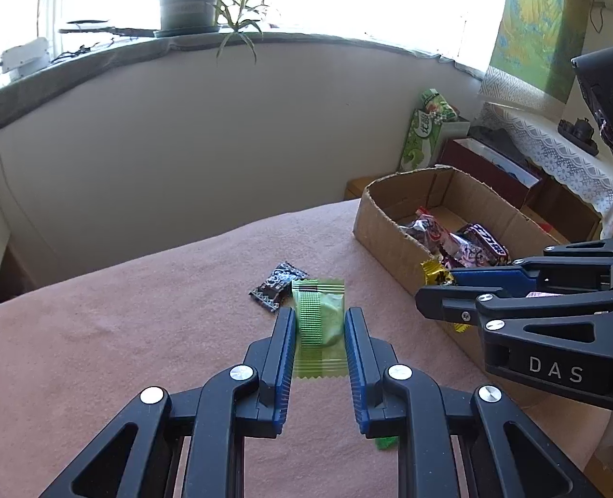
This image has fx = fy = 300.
[request] Is the surface at [198, 259] nearer the camera than the surface at [293, 41], or is it the reverse?
[reply] That would be the surface at [198, 259].
[request] I need to know: is the surface at [441, 353] nearer the camera than the surface at [444, 170] is?
[reply] yes
[request] Could you estimate how far the surface at [206, 374] is from the camera?
[reply] Looks like 19.7 centimeters.
[request] Is it the case that the surface at [480, 283] is closer to the camera than the surface at [316, 294]?
[reply] no
